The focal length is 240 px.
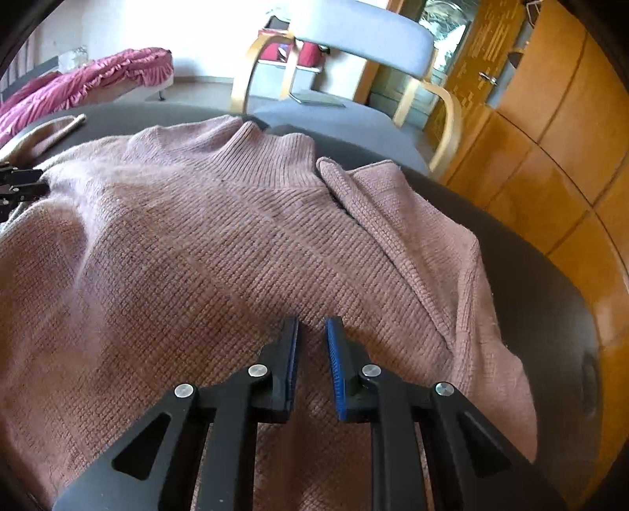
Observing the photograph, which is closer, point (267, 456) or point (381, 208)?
point (267, 456)

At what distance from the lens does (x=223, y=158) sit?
178 millimetres

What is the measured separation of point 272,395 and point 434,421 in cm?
5.4

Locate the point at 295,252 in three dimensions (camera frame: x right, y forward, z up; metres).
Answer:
(-0.008, 0.140, 0.006)

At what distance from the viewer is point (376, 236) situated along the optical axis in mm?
164

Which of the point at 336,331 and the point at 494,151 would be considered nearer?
the point at 336,331

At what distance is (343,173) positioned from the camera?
188 mm

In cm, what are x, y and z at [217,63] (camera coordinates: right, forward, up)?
(-92.1, 167.5, 198.8)

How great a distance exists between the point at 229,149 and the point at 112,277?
0.466 feet

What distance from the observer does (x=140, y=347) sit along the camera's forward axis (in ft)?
0.299

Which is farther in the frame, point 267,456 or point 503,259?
point 503,259

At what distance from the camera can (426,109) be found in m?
2.408

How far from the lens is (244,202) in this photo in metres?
0.153

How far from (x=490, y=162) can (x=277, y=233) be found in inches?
48.05

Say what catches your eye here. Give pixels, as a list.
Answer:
- magenta ruffled fabric (87, 83)

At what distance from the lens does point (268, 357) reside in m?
0.089

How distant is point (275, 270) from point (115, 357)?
99 mm

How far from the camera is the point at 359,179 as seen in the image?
7.77 inches
